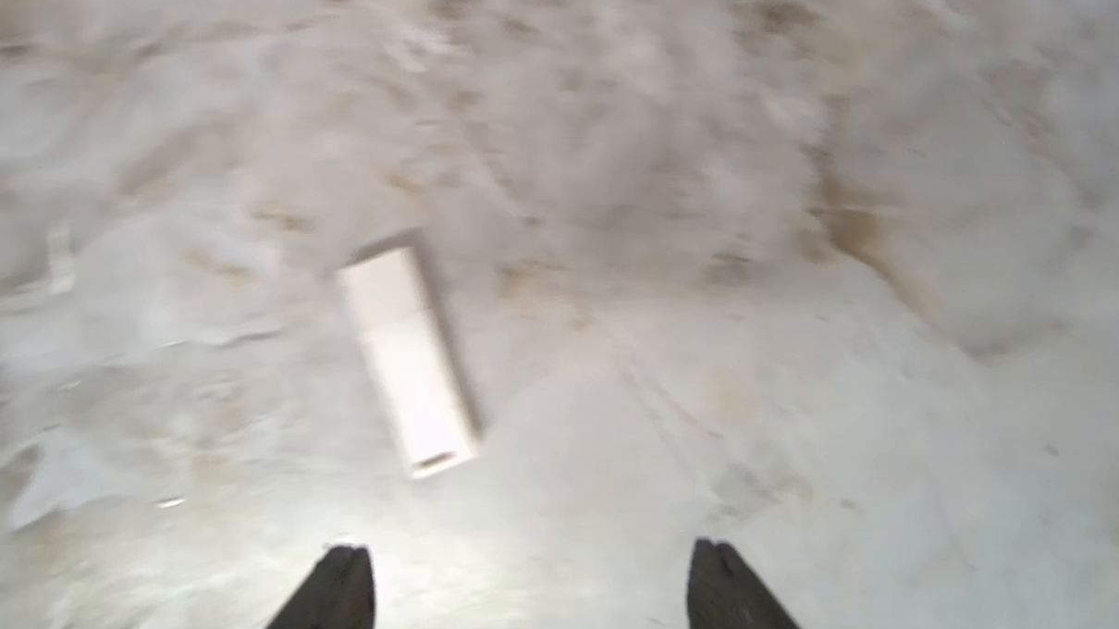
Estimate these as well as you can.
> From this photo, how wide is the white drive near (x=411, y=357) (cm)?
2.1 cm
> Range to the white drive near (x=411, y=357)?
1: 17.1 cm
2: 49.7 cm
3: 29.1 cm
1
